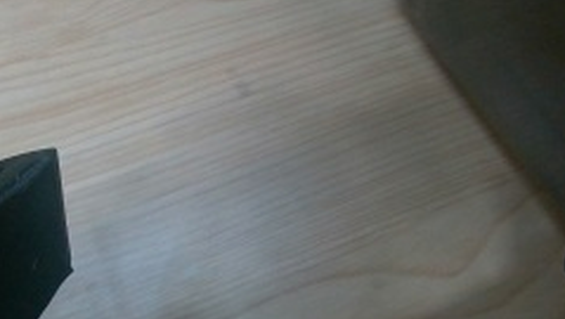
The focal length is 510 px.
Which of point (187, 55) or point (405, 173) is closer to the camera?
point (405, 173)

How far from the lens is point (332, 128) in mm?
143

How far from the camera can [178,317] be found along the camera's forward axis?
11.9cm

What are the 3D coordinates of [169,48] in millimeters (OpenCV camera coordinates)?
(-35, -35, 159)

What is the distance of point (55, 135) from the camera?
0.14m

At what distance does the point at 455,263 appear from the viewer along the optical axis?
4.89 inches

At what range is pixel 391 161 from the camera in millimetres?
138

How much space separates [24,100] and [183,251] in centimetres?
7.0

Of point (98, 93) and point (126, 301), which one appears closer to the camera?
point (126, 301)

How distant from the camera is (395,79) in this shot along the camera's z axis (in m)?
0.15

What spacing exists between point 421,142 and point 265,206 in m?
0.05

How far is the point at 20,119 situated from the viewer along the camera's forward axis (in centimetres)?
14.8

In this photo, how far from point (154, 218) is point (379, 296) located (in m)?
0.06

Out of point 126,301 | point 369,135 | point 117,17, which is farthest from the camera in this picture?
point 117,17

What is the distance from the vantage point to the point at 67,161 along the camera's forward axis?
140 mm

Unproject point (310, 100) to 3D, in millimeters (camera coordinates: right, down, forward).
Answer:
(8, -17, 148)

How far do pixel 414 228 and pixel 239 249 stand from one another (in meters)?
0.04

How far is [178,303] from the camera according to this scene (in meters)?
0.12

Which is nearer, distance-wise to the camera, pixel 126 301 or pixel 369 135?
pixel 126 301

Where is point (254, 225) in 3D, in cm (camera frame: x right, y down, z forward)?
(-0.7, 1.7, 13.0)

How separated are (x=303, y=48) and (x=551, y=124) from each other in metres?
0.07

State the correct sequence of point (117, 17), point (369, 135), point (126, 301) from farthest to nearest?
point (117, 17) > point (369, 135) > point (126, 301)
